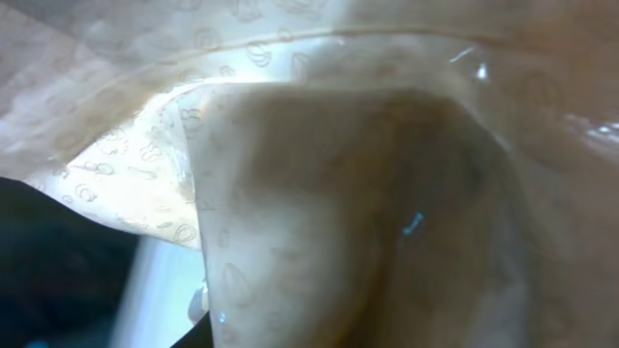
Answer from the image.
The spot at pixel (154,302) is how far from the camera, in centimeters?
About 37.9 centimeters.
